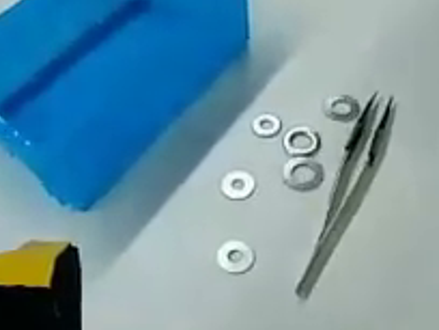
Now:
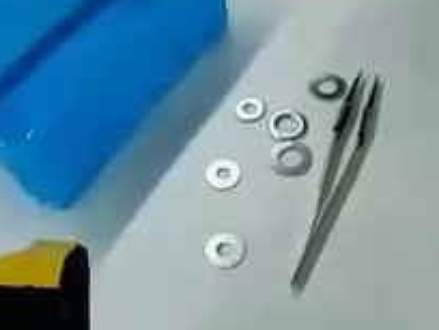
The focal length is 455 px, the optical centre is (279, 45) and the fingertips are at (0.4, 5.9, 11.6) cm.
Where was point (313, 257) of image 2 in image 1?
[319, 268]
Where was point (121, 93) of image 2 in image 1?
[144, 104]
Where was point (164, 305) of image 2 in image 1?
[174, 306]
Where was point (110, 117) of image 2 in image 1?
[132, 126]
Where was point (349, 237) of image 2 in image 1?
[358, 250]
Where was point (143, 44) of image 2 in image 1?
[166, 57]
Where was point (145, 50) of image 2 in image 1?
[169, 65]
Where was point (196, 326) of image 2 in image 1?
[204, 328]
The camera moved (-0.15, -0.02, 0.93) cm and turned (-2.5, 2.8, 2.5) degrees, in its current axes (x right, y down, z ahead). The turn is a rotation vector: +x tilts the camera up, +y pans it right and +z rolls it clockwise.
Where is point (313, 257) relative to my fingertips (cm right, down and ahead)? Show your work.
Same point in image 1: (319, 268)
Lens distortion: too large to triangulate
Depth ≈ 17.1 cm
Right of the camera ≈ 1.4 cm
Down from the camera ≈ 8.6 cm
Offset = (right, down, depth) - fingertips = (1.4, 8.6, 17.1) - (0.4, 5.9, 11.6) = (1.0, 2.7, 5.5) cm
Between the fingers? no
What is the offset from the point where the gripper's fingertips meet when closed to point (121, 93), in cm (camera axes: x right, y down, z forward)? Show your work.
Same point in image 1: (144, 104)
Lens distortion: small
With the camera's turn undone = (144, 104) rotated by (2.5, -2.8, -2.5) degrees = (123, 91)
Parallax in x = 123 - 121 = 2 px, too small to triangulate
Depth ≈ 20.3 cm
Right of the camera ≈ -7.4 cm
Down from the camera ≈ 2.3 cm
Offset = (right, down, depth) - fingertips = (-7.4, 2.3, 20.3) - (0.4, 5.9, 11.6) = (-7.8, -3.6, 8.7) cm
Between the fingers? no
